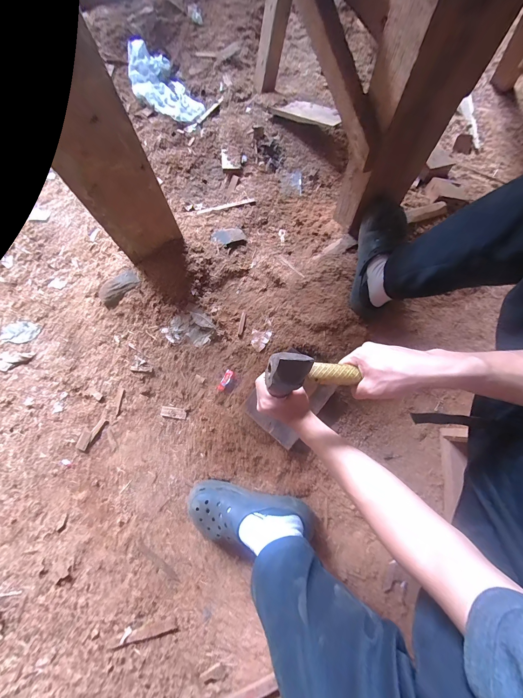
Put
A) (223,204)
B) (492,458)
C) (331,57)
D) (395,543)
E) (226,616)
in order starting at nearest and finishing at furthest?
(395,543), (492,458), (331,57), (226,616), (223,204)

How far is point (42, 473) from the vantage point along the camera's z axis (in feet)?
2.026

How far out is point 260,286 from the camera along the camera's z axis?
698mm

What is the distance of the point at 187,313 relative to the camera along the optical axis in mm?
674

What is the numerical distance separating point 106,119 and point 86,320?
0.472 m

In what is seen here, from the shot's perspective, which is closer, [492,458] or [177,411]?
[492,458]

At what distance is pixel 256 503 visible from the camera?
539mm

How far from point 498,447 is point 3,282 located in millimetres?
1148

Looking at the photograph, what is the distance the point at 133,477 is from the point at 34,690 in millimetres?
401

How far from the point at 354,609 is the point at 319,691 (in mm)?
84

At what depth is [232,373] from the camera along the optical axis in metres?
0.630

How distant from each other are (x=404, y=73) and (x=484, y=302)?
51.7 centimetres

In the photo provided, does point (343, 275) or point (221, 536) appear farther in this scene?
point (343, 275)

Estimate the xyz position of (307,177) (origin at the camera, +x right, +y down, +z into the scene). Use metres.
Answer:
(0.139, -0.518, 0.814)

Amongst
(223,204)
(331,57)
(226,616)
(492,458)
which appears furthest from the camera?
(223,204)

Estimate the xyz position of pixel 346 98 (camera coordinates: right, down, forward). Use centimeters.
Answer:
(14.3, -42.2, 45.2)

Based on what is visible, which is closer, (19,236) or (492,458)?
(492,458)

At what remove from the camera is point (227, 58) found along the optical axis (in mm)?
886

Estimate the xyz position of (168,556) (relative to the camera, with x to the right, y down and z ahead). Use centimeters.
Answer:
(-19.6, 43.9, 56.8)

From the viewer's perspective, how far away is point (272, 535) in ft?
1.580

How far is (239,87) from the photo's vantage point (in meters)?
0.873

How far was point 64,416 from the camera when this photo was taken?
0.651m

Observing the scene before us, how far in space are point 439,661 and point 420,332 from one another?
0.573 meters
